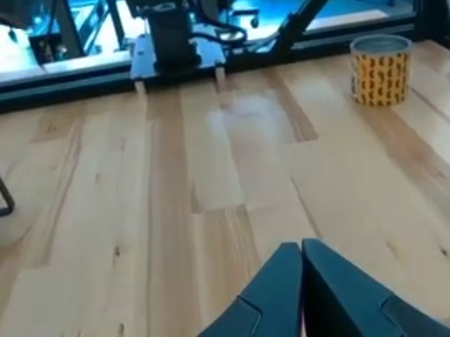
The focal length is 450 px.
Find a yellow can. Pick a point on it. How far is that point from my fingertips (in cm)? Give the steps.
Where the fingertips would meet: at (297, 259), depth ≈ 11.0 cm
Yellow can: at (379, 51), depth ≈ 48.0 cm
Ahead = object depth - fingertip depth = 48.0 - 11.0 = 37.0 cm
Right of the fingertips ≈ 12.2 cm
Down from the fingertips ≈ -16.0 cm
Total distance = sqrt(ahead^2 + right^2 + down^2) = sqrt(37.0^2 + 12.2^2 + (-16.0)^2) = 42.1 cm
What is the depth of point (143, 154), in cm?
44.8
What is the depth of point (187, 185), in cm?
39.7
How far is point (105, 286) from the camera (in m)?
0.305
